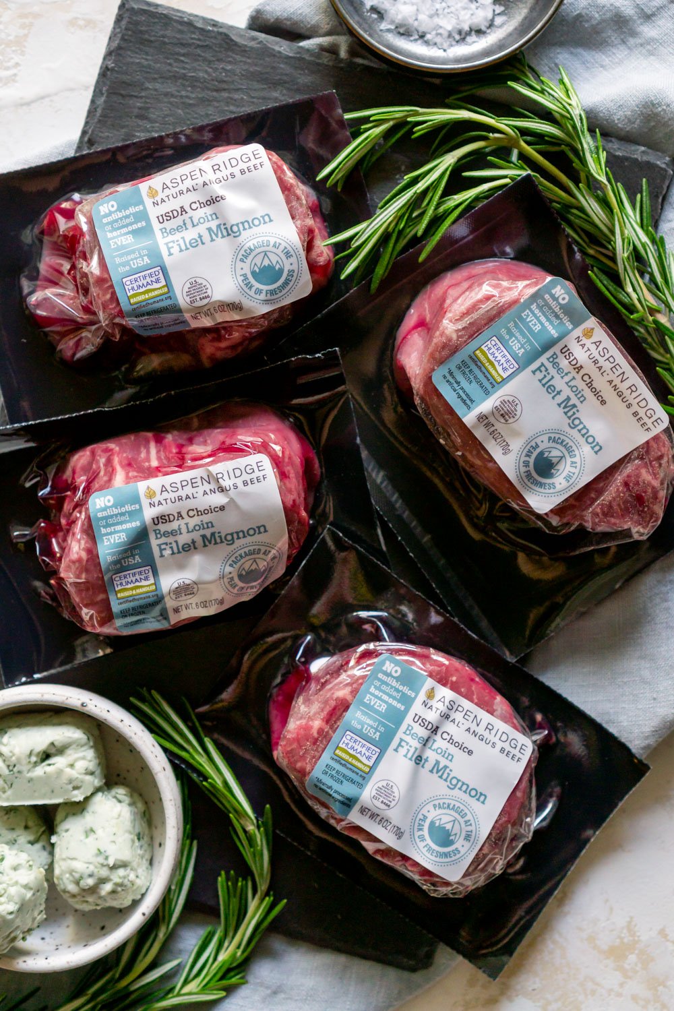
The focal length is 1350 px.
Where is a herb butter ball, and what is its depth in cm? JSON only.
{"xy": [103, 849], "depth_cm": 41.1}
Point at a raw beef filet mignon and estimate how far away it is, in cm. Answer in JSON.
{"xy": [99, 309], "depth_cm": 42.1}
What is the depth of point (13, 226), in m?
0.442
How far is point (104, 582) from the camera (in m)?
0.414
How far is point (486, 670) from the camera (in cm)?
43.6
